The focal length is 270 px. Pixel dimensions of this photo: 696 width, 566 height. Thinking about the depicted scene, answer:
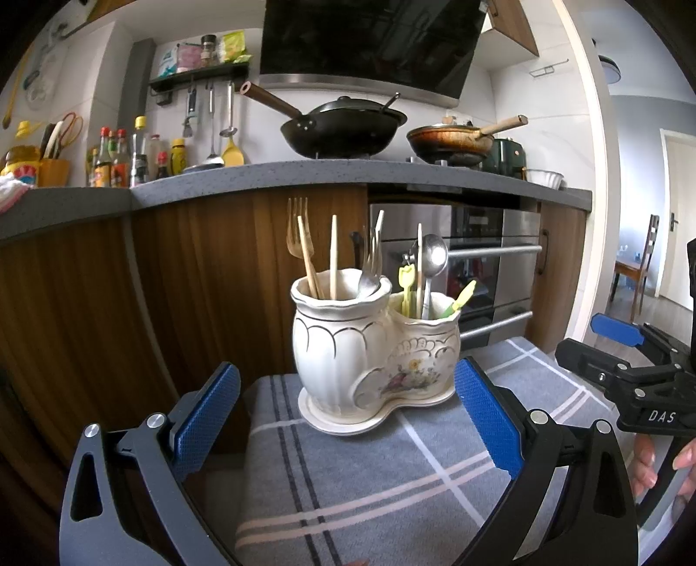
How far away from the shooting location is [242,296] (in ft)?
1.594

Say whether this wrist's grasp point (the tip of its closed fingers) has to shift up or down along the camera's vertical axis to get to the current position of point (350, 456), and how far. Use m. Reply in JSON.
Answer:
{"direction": "down", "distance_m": 0.129}

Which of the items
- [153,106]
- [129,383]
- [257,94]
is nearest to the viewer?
[129,383]

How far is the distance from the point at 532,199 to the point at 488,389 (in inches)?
34.33

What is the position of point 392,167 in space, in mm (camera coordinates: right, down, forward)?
(83, -225, 466)

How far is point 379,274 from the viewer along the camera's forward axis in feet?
0.795

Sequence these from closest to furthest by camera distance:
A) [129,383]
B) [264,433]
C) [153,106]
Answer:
1. [264,433]
2. [129,383]
3. [153,106]

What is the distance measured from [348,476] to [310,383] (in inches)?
3.82

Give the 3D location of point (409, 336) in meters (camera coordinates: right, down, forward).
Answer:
(0.056, 0.045, 0.241)

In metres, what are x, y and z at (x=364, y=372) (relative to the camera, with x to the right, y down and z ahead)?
(0.013, 0.068, 0.210)

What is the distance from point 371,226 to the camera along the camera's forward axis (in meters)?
0.524

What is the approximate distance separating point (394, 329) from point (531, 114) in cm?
144.1

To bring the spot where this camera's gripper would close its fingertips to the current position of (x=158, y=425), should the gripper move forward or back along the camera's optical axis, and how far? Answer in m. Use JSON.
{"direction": "back", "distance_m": 0.072}

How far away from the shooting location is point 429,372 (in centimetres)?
24.3

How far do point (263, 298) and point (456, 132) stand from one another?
746 millimetres

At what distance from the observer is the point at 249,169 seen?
392 millimetres

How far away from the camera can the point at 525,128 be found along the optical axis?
97.9 centimetres

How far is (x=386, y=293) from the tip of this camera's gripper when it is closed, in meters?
0.091

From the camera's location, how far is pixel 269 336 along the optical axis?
0.528 m

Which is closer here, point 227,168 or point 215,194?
point 227,168

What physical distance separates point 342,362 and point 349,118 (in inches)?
24.34

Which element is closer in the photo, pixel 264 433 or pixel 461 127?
pixel 264 433

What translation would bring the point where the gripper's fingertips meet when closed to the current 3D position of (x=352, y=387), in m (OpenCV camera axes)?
(0.003, 0.048, 0.081)

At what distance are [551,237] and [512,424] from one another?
3.138 ft

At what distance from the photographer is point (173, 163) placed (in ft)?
2.396

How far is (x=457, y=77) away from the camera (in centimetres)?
86.7

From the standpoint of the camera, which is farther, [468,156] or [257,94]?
[468,156]
